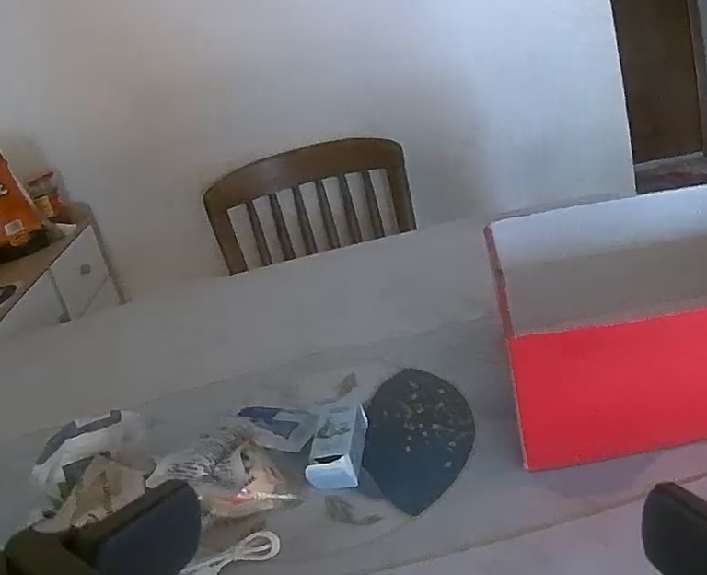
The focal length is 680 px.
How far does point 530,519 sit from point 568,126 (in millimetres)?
1309

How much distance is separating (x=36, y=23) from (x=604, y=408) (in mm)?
1492

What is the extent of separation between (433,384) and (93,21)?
4.118 ft

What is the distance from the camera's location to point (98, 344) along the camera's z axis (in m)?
0.87

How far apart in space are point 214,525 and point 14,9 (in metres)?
1.39

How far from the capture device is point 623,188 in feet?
5.25

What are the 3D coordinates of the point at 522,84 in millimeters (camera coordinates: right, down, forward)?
(380, -472, 1502)

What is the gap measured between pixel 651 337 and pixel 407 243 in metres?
0.53

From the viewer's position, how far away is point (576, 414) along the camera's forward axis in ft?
1.39

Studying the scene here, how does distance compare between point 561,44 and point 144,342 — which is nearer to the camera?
point 144,342

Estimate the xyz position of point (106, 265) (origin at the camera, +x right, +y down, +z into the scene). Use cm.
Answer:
(-59.8, -5.7, 158.4)

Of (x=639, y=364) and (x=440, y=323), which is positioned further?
(x=440, y=323)

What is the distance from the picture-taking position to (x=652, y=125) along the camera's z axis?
3.14 metres

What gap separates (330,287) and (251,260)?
79.6cm

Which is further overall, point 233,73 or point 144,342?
point 233,73

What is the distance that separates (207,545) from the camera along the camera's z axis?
1.536 feet

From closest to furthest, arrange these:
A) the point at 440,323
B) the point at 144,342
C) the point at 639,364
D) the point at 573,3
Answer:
the point at 639,364
the point at 440,323
the point at 144,342
the point at 573,3

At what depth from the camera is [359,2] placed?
142.0 cm

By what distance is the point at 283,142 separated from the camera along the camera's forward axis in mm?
1535

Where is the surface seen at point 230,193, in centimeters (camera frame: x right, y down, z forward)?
(-27.4, -20.8, 150.4)

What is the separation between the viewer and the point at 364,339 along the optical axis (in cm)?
69.7

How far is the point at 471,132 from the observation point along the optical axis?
1.54 m

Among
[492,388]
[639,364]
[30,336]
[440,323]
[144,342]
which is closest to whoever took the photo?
[639,364]
